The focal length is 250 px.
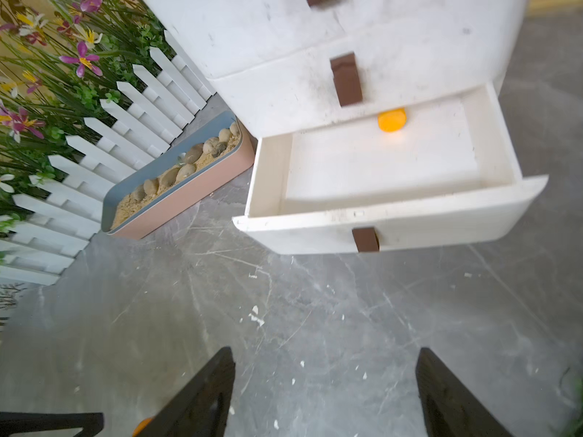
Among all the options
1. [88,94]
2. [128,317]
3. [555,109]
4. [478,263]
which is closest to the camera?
[478,263]

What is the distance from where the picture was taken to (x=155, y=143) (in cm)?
51.6

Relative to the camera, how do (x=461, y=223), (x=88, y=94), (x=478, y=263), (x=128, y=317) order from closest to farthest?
(x=461, y=223), (x=478, y=263), (x=128, y=317), (x=88, y=94)

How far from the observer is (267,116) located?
232 millimetres

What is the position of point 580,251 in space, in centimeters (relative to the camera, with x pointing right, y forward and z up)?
(25.9, 19.0, -2.8)

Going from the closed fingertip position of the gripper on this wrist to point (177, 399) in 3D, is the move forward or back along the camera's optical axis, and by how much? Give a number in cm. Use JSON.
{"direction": "back", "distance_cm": 2.3}

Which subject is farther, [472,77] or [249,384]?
[249,384]

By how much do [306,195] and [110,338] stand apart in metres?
0.32

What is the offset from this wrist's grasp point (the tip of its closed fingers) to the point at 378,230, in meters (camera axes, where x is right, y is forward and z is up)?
(0.068, 0.119, 0.041)

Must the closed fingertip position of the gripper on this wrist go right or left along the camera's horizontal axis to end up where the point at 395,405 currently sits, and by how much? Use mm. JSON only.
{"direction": "right", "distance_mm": 79}

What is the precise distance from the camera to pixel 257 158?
281 mm

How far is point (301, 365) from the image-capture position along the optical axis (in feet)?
0.81

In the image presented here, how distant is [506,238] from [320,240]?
0.18 meters

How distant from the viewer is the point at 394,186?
27.5 cm

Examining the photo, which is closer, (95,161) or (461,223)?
(461,223)

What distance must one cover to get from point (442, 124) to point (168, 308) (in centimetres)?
41.0

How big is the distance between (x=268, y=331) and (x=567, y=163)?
35.5 cm

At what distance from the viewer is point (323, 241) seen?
0.826ft

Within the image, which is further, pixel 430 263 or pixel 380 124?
pixel 380 124

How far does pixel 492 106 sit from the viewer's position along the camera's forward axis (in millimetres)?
194

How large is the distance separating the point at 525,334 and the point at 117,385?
441 mm

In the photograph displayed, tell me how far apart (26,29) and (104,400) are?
1.576 ft

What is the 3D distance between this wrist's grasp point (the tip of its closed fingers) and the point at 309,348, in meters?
0.17

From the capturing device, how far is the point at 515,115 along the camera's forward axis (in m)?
0.26

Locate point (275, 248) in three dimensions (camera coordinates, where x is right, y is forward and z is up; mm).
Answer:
(-16, 292, -33)

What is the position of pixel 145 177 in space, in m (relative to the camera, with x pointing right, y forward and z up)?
(-0.239, 0.440, 0.063)

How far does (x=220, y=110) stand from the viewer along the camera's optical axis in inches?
19.04
